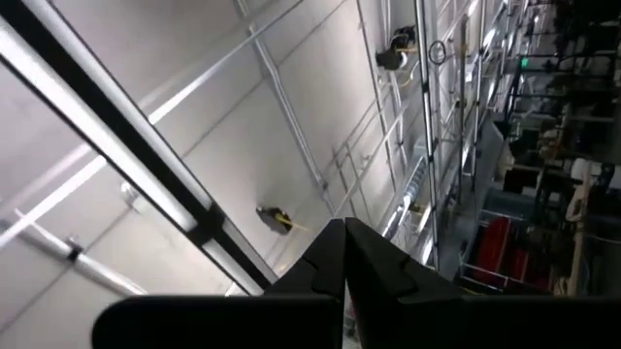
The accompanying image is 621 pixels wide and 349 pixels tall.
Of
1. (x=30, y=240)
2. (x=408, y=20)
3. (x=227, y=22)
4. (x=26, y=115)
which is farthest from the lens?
(x=408, y=20)

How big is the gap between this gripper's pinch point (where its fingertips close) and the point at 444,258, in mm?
5573

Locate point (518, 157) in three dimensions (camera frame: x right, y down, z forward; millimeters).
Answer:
(3477, -324, 5246)

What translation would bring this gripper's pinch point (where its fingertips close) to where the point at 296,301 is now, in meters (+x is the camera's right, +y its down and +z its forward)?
(-0.012, -0.005, -0.074)

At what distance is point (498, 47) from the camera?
5.539 m

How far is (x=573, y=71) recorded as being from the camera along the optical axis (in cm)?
535.4

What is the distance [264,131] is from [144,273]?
1266mm

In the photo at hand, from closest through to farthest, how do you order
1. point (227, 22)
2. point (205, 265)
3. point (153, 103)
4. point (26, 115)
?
1. point (26, 115)
2. point (153, 103)
3. point (227, 22)
4. point (205, 265)

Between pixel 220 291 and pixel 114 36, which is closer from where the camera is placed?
pixel 114 36

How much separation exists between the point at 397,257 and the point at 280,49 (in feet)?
8.155

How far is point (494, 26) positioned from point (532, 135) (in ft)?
6.572

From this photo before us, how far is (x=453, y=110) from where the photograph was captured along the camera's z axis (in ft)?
17.134

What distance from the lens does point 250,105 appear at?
7.401 feet

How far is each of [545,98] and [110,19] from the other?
6411mm

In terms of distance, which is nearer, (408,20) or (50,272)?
(50,272)

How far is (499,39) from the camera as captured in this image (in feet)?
18.234

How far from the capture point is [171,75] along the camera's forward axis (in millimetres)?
1716

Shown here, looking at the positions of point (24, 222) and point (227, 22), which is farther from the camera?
point (227, 22)

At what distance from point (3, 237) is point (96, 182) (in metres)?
0.402

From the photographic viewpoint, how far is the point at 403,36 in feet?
11.962

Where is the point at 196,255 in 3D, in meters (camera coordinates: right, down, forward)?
(-0.784, 0.534, 2.117)

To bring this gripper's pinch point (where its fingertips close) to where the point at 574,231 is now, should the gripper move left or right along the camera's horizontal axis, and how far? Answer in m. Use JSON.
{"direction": "right", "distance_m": 1.910}

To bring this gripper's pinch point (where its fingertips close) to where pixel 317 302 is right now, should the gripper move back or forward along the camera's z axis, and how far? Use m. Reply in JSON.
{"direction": "back", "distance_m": 0.075}

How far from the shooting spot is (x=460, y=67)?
5224 mm

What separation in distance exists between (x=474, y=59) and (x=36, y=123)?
5987 mm

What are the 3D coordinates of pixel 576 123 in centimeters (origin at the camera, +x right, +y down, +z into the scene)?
(444.6, -89.4, 522.0)

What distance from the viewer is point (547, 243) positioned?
7.676 ft
